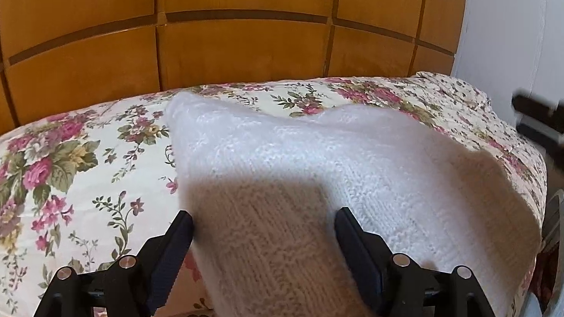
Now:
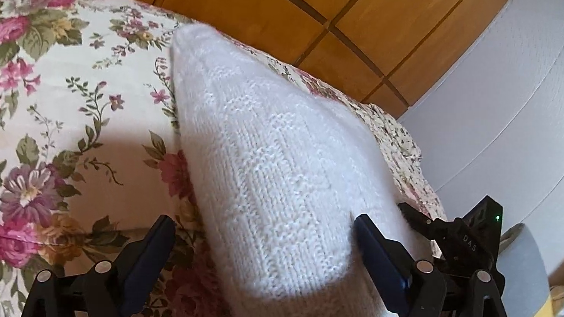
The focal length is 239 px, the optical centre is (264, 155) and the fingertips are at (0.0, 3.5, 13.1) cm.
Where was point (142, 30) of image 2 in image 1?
[148, 126]
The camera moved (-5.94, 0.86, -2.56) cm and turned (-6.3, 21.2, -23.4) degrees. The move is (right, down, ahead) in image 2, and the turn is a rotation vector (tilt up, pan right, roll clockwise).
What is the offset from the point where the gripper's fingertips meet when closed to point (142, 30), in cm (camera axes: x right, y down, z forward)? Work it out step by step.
Same point in image 1: (148, 126)
Lens distortion: too large to triangulate
Estimated depth ≈ 22.9 cm
Right of the camera ≈ -14.6 cm
Down from the camera ≈ -14.9 cm
Offset = (right, down, depth) - fingertips = (-14.6, -14.9, 22.9) - (0.0, 3.5, 13.1) = (-14.6, -18.4, 9.8) cm
Would the fingertips close on that exact spot? no
